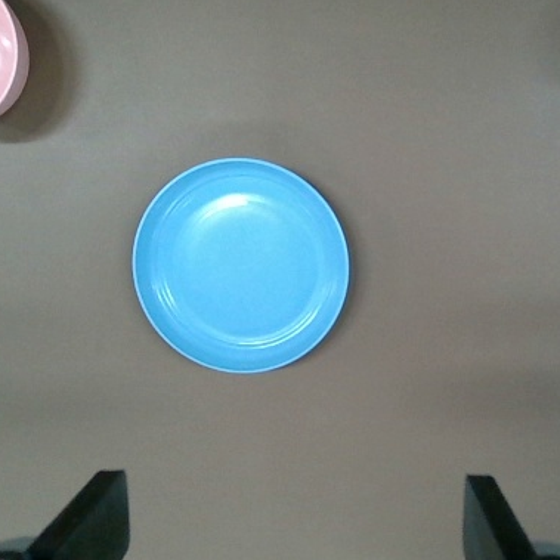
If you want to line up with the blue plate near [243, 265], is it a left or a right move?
Left.
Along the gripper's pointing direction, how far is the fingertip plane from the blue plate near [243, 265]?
38.0 centimetres.
